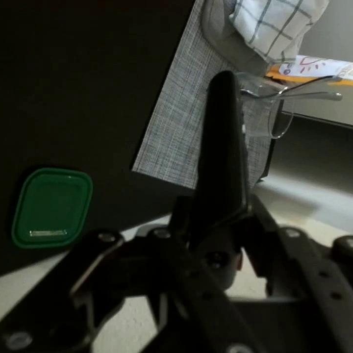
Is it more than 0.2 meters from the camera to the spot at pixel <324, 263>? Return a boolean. False
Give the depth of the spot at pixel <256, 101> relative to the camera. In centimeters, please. Around 52.8 centimeters.
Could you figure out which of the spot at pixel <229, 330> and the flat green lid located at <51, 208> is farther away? It's the flat green lid located at <51, 208>.
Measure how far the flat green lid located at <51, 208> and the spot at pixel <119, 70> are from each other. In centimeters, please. They're about 17.3 centimeters apart.
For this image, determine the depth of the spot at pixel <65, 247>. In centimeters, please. About 42.2 centimeters from the camera.
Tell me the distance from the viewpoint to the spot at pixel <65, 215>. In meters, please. Around 0.401 meters.
